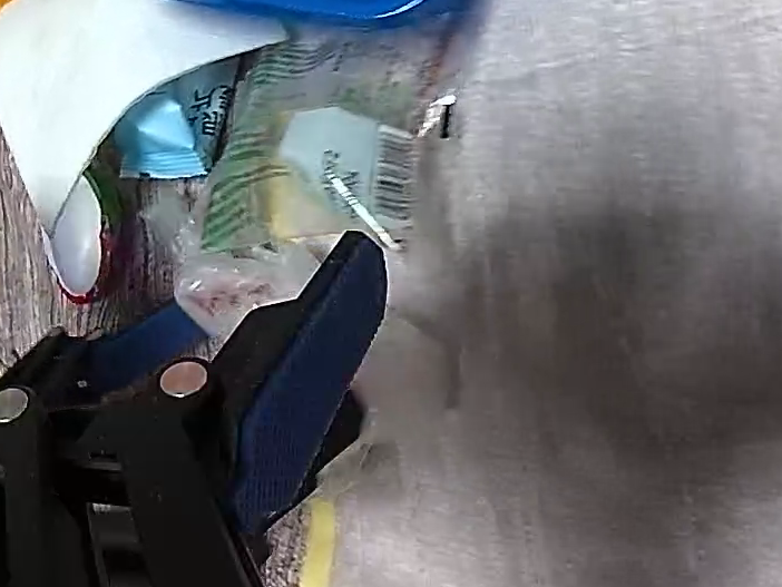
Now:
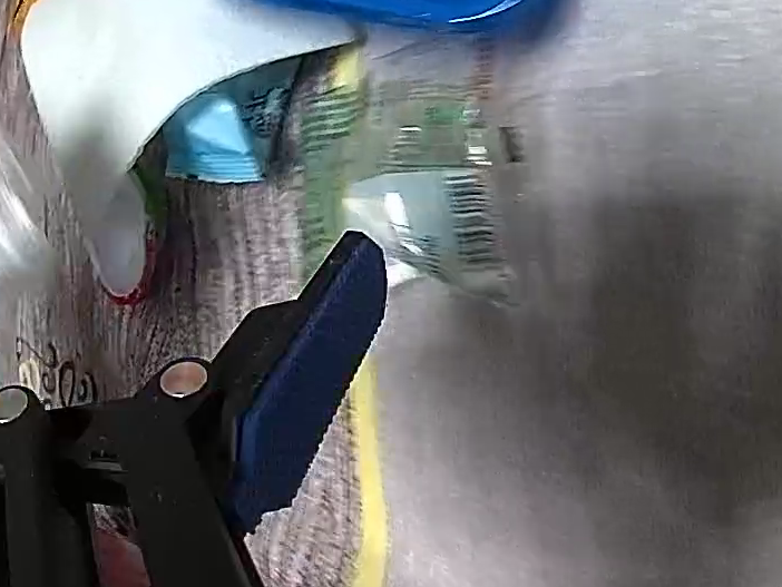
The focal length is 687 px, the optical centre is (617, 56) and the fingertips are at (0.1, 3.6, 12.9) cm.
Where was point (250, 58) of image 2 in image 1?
[193, 60]
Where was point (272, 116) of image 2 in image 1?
[216, 114]
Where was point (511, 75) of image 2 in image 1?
[426, 68]
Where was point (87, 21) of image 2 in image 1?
[42, 33]
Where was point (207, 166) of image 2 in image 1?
[157, 164]
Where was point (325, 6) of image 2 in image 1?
[260, 8]
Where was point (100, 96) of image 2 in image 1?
[56, 104]
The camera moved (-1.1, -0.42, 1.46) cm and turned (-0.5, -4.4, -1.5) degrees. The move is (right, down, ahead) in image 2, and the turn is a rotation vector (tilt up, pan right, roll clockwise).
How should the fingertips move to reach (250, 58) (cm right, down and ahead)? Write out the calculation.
Same point in image 1: (193, 60)
Lens distortion: too large to triangulate
Depth ≈ 18.7 cm
Right of the camera ≈ -11.1 cm
Down from the camera ≈ 0.1 cm
Offset = (right, down, depth) - fingertips = (-11.1, 0.1, 18.7) - (0.1, 3.6, 12.9) = (-11.2, -3.5, 5.8) cm
If I closed now, would that point be between the fingertips? no
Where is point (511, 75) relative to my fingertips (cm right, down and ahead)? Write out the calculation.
Same point in image 1: (426, 68)
Lens distortion: too large to triangulate
Depth ≈ 20.3 cm
Right of the camera = (x - centre x) · depth / focal length = (511 - 617) · 20.3 / 687 = -3.1 cm
Down from the camera = (y - centre y) · depth / focal length = (75 - 56) · 20.3 / 687 = 0.6 cm
Offset = (right, down, depth) - fingertips = (-3.1, 0.6, 20.3) - (0.1, 3.6, 12.9) = (-3.2, -3.0, 7.4) cm
If I closed now, would that point be between the fingertips? no
